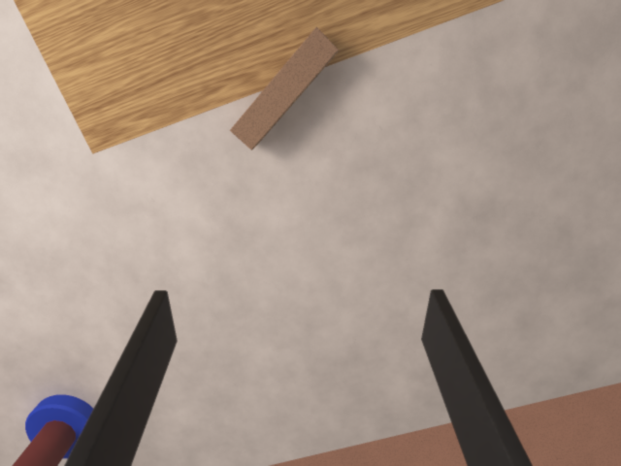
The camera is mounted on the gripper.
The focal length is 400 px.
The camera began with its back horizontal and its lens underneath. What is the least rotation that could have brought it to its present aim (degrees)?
19
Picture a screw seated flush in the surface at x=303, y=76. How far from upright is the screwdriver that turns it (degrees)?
0
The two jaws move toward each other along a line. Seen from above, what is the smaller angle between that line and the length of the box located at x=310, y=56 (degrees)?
48
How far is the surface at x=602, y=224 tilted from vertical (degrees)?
90
